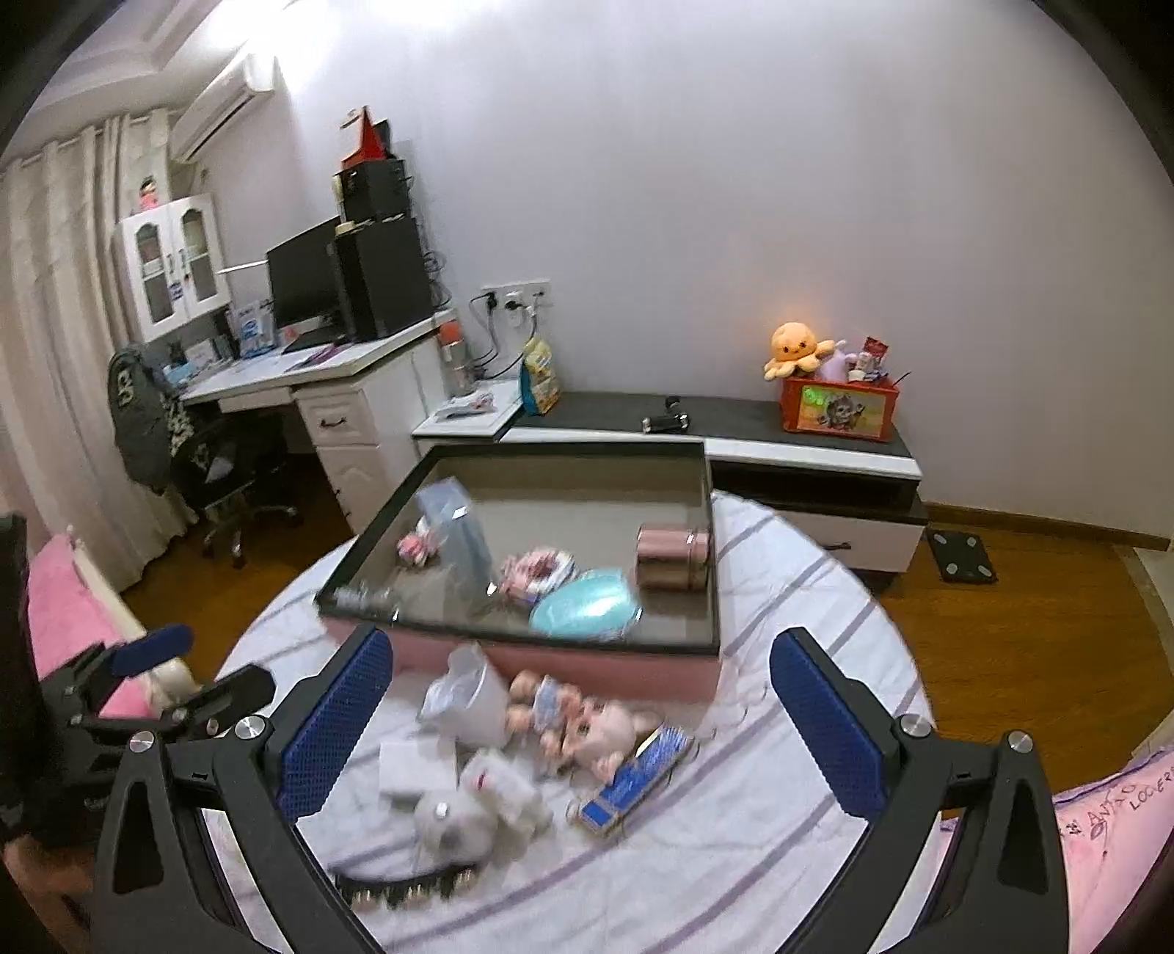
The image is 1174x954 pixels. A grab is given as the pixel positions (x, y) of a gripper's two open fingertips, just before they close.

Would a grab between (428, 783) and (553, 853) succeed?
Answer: Yes

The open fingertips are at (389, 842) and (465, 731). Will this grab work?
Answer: No

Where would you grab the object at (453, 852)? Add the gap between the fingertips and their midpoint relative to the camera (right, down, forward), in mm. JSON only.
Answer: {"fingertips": [[437, 784], [537, 859]], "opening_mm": 73, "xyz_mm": [-50, 168, 193]}

